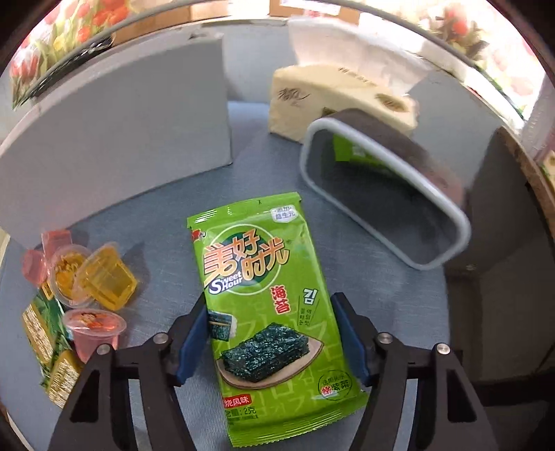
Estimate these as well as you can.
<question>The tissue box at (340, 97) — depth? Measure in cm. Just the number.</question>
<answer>14.1</answer>
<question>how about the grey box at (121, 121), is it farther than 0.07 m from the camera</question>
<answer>Yep</answer>
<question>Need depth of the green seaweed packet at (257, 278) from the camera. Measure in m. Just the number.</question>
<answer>0.108</answer>
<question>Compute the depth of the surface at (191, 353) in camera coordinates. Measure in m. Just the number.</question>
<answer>0.077</answer>
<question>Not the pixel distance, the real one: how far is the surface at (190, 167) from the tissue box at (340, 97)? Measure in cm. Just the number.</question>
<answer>14.1</answer>
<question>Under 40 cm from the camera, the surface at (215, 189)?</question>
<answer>Yep</answer>
